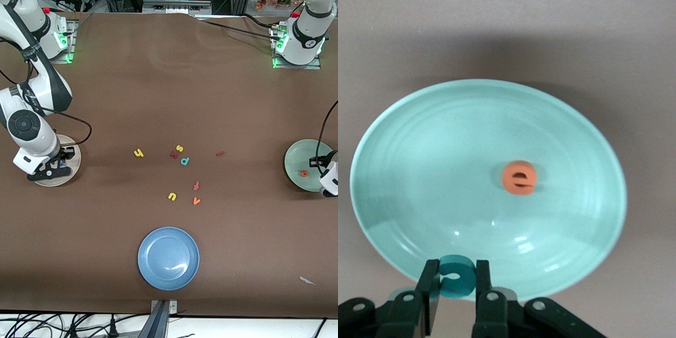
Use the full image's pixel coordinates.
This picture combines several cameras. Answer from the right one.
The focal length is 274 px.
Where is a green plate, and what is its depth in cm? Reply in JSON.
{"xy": [429, 176], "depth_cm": 21.4}
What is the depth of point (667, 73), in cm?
16.4
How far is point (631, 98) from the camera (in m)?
0.17
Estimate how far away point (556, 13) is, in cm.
15.5
